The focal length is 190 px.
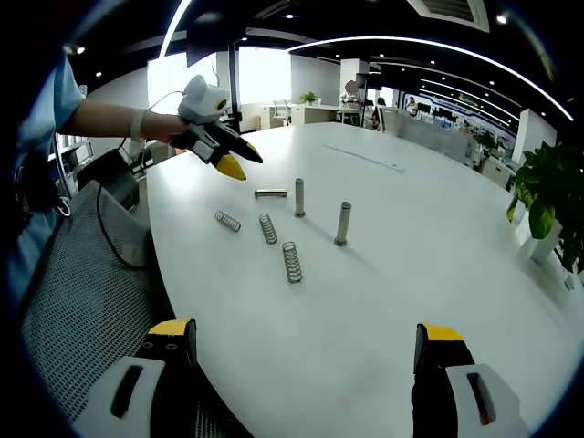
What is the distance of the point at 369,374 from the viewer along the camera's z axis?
0.400 feet

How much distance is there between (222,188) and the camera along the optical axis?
373mm

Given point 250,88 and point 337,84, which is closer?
point 250,88

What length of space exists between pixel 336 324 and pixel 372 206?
21.9 cm

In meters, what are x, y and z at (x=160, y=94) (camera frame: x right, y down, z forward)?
(-2.746, -2.721, 2.320)

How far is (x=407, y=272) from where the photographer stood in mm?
205

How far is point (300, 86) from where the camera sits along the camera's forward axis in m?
3.77

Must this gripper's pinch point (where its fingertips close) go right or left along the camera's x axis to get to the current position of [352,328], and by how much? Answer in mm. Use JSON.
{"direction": "right", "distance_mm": 45}

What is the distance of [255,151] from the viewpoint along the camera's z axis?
324 millimetres

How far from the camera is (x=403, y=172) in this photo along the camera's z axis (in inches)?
17.92

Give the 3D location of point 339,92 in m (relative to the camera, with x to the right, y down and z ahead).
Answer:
(1.060, -3.670, 4.050)

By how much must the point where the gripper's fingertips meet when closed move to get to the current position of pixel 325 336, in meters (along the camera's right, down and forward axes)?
(0.019, 0.030, 0.028)

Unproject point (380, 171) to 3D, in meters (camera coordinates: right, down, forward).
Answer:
(0.208, -0.157, 0.449)

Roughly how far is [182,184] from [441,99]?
5.53 meters

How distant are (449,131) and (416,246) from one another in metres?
0.95

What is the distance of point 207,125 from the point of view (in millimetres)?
272

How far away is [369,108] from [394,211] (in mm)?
3588

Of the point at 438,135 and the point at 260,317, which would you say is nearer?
the point at 260,317

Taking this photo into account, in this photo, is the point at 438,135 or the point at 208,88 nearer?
the point at 208,88

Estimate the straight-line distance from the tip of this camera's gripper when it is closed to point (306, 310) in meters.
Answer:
0.05

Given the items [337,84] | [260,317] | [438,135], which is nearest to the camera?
[260,317]

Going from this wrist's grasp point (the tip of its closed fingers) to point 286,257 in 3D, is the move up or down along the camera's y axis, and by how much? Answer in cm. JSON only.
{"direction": "up", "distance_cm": 3.3}

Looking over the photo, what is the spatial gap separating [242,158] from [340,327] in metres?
0.51

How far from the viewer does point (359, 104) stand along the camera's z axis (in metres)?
2.96

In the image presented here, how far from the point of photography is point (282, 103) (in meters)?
3.65

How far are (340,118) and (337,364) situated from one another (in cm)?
381.8

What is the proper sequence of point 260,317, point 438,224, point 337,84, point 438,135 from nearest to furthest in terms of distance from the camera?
point 260,317 → point 438,224 → point 438,135 → point 337,84
